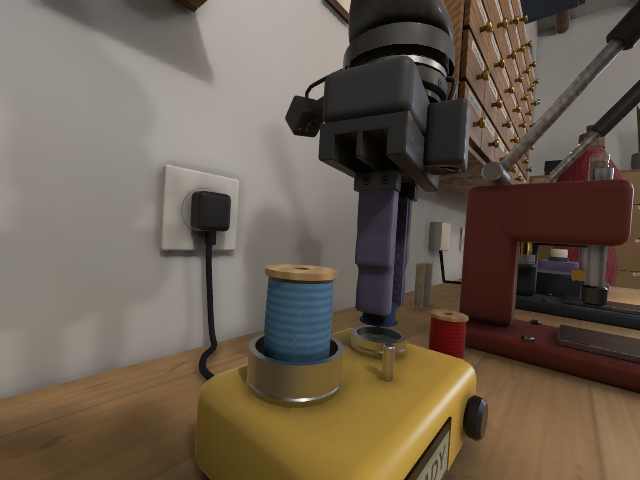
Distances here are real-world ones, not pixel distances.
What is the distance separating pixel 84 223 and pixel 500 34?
86.2 cm

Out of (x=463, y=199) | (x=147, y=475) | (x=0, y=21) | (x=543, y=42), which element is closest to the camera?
(x=147, y=475)

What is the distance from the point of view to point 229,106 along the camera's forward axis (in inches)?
13.46

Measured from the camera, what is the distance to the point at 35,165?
0.222 meters

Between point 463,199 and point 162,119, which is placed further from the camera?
point 463,199

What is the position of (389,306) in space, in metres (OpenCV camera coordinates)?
(0.041, 0.039, 0.175)

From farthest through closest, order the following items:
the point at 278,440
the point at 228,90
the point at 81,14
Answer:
the point at 228,90
the point at 81,14
the point at 278,440

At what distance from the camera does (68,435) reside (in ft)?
0.555

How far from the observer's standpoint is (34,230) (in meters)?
0.224

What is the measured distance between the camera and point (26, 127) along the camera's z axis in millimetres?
217

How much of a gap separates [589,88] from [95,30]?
3.193m

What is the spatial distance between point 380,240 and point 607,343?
0.312 metres

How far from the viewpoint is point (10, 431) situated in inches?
6.68

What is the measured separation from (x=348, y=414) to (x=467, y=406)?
0.262ft

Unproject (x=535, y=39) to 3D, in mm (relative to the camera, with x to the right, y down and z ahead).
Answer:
(1752, -1630, 2412)

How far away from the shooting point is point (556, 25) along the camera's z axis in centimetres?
233.4

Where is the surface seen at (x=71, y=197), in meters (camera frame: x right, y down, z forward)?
(-0.200, -0.034, 0.239)

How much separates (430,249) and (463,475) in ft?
2.388

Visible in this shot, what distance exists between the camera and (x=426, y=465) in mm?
115

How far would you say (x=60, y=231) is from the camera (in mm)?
235

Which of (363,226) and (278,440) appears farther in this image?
(363,226)

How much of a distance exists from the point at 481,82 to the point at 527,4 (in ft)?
2.846

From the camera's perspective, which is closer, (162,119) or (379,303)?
(379,303)
